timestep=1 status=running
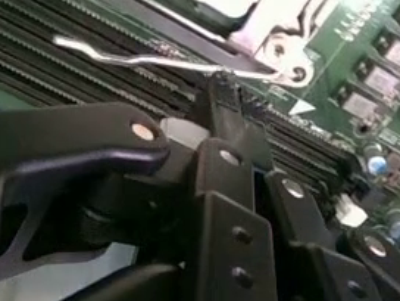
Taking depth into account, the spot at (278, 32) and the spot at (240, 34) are 1.2 cm apart.
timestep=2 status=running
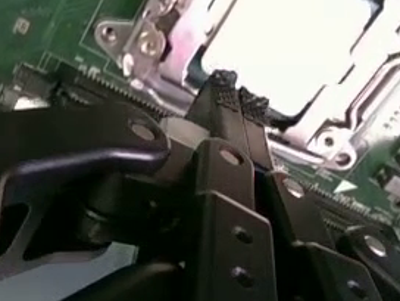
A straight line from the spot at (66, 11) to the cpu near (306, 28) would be 7.5 cm long.
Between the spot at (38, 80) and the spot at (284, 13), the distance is 7.7 cm.
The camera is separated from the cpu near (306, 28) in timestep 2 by 18.0 cm.
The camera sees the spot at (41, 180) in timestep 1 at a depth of 9.1 cm.
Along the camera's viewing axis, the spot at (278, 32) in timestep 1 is 17.9 cm out.
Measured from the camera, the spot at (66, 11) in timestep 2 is 18.2 cm away.
